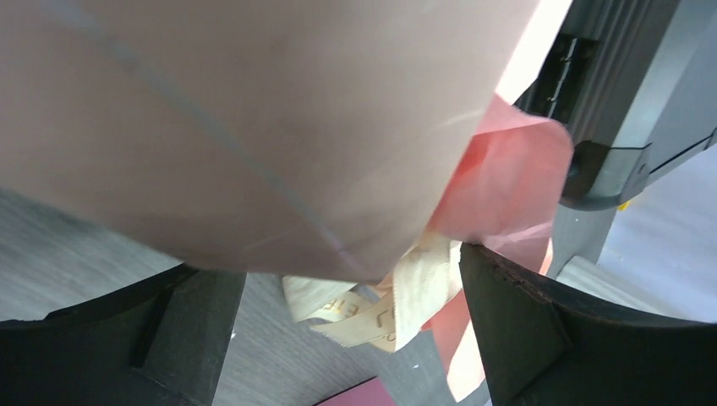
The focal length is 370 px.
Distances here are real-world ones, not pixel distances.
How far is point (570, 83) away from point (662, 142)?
2.60 inches

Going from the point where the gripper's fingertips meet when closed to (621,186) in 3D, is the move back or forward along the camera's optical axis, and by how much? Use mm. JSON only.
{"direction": "forward", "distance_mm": 47}

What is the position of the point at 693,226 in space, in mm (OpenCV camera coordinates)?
(593, 40, 639)

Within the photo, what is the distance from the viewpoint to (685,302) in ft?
2.50

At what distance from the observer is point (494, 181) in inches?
4.89

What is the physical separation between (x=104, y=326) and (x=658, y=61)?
222 mm

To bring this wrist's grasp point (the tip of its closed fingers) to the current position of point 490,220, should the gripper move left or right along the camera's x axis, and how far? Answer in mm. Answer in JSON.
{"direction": "right", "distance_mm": 50}

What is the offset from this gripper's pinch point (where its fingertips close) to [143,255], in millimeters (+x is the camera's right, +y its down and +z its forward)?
(-87, 3, 3)

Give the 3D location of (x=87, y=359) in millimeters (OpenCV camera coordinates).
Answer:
(-47, 27, 62)

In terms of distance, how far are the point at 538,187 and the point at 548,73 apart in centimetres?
11.7

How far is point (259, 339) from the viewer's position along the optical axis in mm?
224

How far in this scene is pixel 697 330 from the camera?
1.80 inches

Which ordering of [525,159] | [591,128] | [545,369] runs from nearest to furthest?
[545,369], [525,159], [591,128]

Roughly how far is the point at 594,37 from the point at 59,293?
0.26 metres

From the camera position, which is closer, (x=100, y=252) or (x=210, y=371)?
(x=210, y=371)

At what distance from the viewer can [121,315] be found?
0.07m

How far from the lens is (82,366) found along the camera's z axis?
61 mm

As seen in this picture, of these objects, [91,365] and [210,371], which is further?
[210,371]

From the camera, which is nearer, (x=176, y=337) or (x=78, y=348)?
(x=78, y=348)

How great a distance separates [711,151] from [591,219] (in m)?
0.18

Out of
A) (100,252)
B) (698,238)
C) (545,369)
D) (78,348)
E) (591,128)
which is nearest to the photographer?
(78,348)

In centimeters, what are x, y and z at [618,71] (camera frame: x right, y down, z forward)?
(12.5, -6.3, 17.3)

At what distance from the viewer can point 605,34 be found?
0.17 m

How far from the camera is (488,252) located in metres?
0.13

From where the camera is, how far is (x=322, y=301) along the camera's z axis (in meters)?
0.18

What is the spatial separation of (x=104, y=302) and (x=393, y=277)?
0.11m

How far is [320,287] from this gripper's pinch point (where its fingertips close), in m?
0.03
